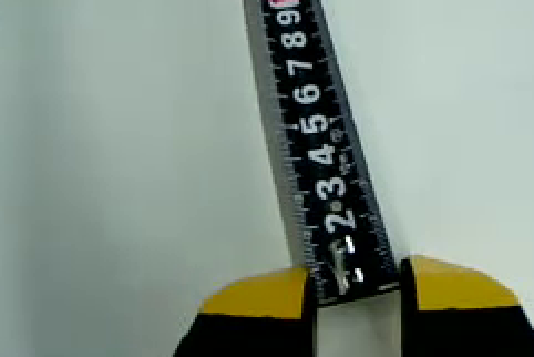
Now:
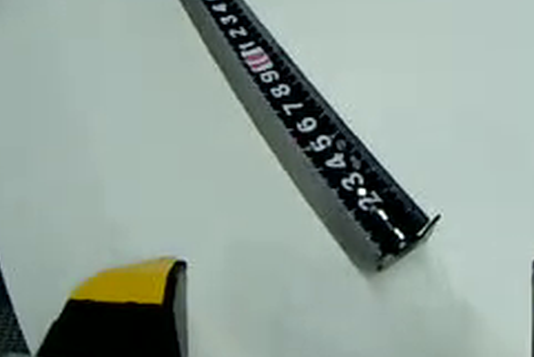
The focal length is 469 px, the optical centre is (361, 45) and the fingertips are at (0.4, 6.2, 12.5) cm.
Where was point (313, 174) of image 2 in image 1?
[287, 162]
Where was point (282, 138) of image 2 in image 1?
[270, 101]
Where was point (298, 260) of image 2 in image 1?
[244, 227]
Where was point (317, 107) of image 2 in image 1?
[327, 76]
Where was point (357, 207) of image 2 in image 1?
[321, 224]
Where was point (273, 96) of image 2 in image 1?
[281, 45]
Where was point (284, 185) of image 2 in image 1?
[257, 153]
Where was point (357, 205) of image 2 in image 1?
[323, 221]
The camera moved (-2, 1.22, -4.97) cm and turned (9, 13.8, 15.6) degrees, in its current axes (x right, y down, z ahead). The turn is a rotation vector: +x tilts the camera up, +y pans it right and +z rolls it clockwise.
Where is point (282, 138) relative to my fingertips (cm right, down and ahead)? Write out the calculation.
Match in image 1: (270, 101)
Lens distortion: small
Corrected for the turn = (270, 101) rotated by (-9, -13.8, -15.6) degrees = (172, 227)
Shift in x = 172 − 282 = -110 px
Pixels from centre = 172 − 361 = -189 px
Depth = (focal length × move right − pixels from centre × move ahead) ÷ shift = (469 × (-2) − (-189) × (-4.97)) ÷ (-110) = (-938 − 939.33) ÷ (-110) = -1877.33 ÷ (-110) = 17.1 cm
Right of the camera ≈ -3.0 cm
Down from the camera ≈ 3.5 cm
Offset = (right, down, depth) − fingertips = (-3.0, 3.5, 17.1) − (0.4, 6.2, 12.5) = (-3.4, -2.7, 4.6) cm
Between the fingers? no
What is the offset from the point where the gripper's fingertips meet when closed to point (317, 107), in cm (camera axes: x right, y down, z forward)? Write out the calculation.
Match in image 1: (327, 76)
Lens distortion: small
Corrected for the turn = (327, 76) rotated by (-9, -13.8, -15.6) degrees = (229, 179)
Shift in x = 229 − 317 = -88 px
Pixels from centre = 229 − 361 = -132 px
Depth = (focal length × move right − pixels from centre × move ahead) ÷ shift = (469 × (-2) − (-132) × (-4.97)) ÷ (-88) = (-938 − 656.04) ÷ (-88) = -1594.04 ÷ (-88) = 18.1 cm
Right of the camera = (x − centre x) × depth ÷ focal length = (317 − 361) × 18.1 ÷ 469 = -1.7 cm
Down from the camera = (y − centre y) × depth ÷ focal length = (107 − 45) × 18.1 ÷ 469 = 2.4 cm
Offset = (right, down, depth) − fingertips = (-1.7, 2.4, 18.1) − (0.4, 6.2, 12.5) = (-2.1, -3.8, 5.6) cm
Between the fingers? no
